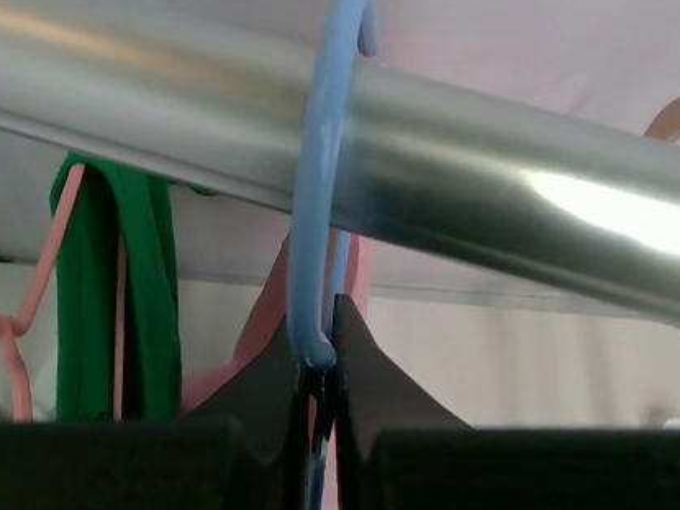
**Question:** How far back from the lens is the surface at column 433, row 197, in inches? Round it.
**Answer:** 3 in.

**Question:** Along the viewing direction, how far away is the surface at column 164, row 141, in inches? Round it.
**Answer:** 4 in.

**Question:** How far into the scene is the surface at column 336, row 341, counting from the camera, in inches? Round it.
**Answer:** 4 in.

**Question:** Between the surface at column 254, row 100 and the surface at column 228, row 486, what's closest to the camera?
**Answer:** The surface at column 228, row 486.

**Question:** How far is the surface at column 621, row 223 from me, looking through this camera, in inches? Round it.
**Answer:** 3 in.

**Question:** How far is the surface at column 376, row 132 from where the picture was taken, in inches? Round it.
**Answer:** 3 in.

**Question:** The surface at column 228, row 486 is how far from the surface at column 336, row 341, in inches? Round it.
**Answer:** 3 in.

